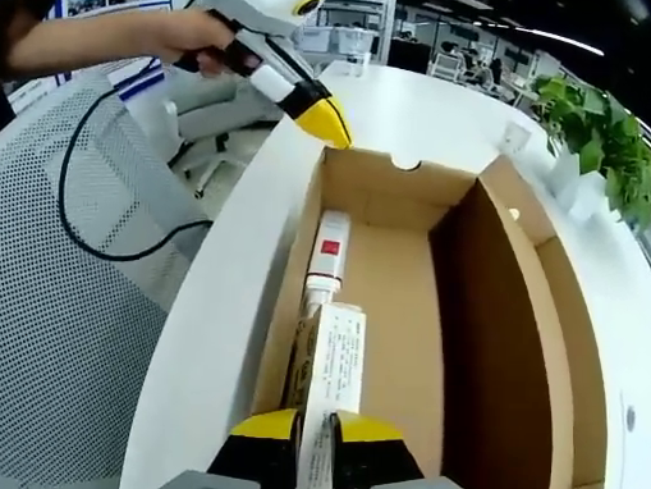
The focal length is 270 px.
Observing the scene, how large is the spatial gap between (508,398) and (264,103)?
1.882 metres

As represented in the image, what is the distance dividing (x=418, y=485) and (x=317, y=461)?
6.8 cm

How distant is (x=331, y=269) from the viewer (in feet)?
0.703

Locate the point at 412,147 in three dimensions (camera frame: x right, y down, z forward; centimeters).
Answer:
(15.7, -17.9, 45.6)

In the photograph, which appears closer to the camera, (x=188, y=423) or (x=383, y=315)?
(x=188, y=423)

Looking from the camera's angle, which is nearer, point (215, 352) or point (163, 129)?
point (215, 352)

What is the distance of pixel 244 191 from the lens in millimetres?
329

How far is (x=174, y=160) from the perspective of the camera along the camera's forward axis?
5.528 ft

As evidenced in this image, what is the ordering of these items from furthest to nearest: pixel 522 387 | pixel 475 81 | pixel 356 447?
pixel 475 81
pixel 522 387
pixel 356 447

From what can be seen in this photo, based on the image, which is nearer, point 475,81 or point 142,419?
point 142,419

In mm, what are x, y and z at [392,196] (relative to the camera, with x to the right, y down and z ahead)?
(66, -49, 263)

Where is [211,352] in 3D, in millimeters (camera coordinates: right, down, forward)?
(-90, 83, 188)

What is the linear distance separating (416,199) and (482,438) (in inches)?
8.72

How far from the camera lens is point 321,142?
1.418ft

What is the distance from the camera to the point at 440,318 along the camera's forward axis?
0.731 ft

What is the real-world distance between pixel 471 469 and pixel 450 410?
53mm

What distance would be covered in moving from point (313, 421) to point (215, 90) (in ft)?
6.270

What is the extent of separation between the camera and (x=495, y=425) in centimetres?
12.3

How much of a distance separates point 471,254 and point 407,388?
13.2 centimetres

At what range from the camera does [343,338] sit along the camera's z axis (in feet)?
0.467

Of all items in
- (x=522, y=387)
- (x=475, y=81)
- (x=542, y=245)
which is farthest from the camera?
(x=475, y=81)

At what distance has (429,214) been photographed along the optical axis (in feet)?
0.896

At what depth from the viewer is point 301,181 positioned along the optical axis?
34.9 cm
